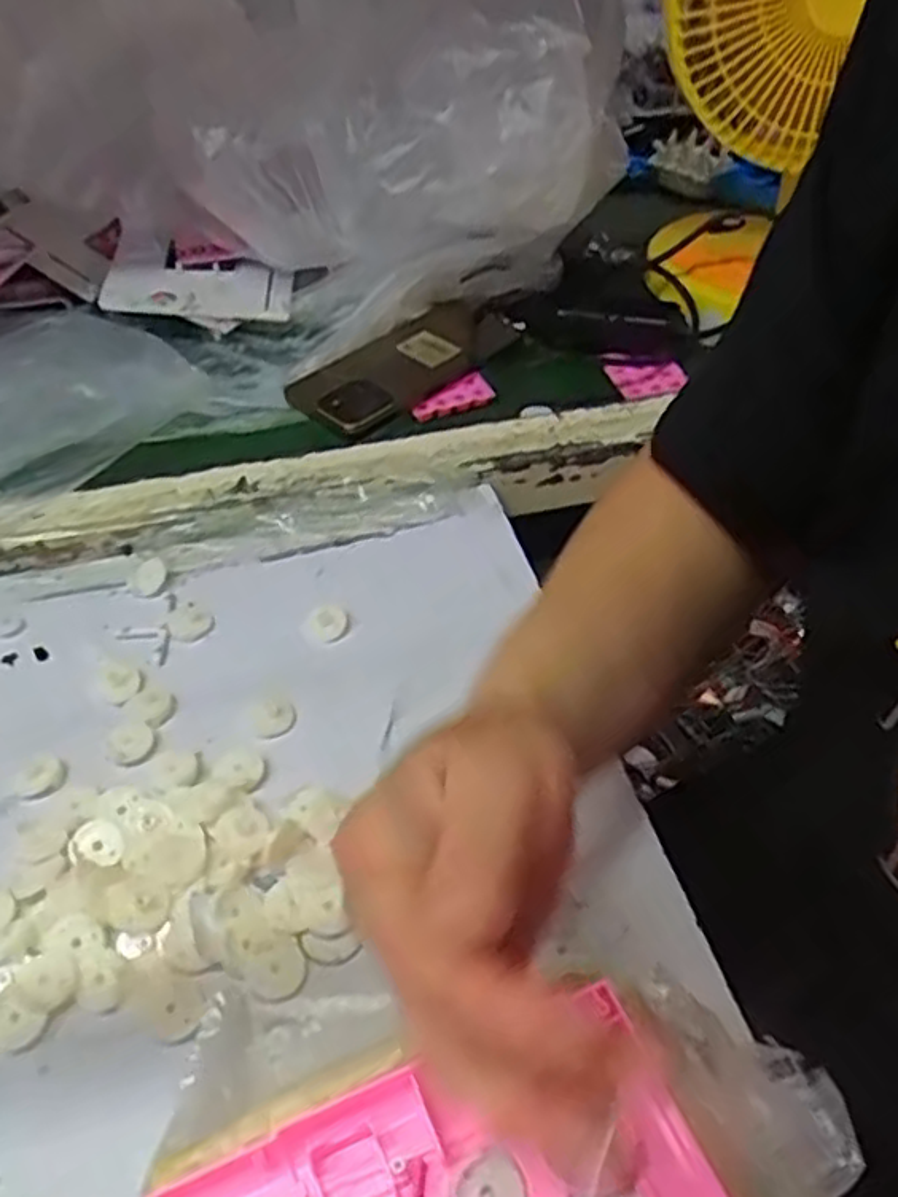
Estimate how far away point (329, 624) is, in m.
0.499
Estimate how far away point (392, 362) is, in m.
0.648
